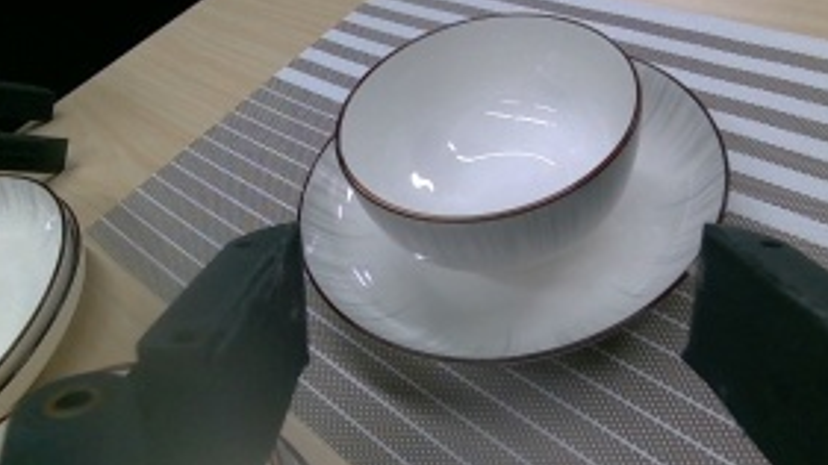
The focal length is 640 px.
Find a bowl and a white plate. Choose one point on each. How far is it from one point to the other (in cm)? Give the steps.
Bowl: at (490, 119), depth ≈ 26.6 cm
White plate: at (446, 313), depth ≈ 26.3 cm
Difference in the image plane ≈ 8.2 cm
Depth difference = 26.6 − 26.3 = 0.3 cm
Distance = √(difference in the image plane² + depth difference²) = √(8.2² + 0.3²) = 8.2 cm
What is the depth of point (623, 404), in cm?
22.8
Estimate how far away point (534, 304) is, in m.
0.26
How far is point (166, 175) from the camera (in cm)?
38.2
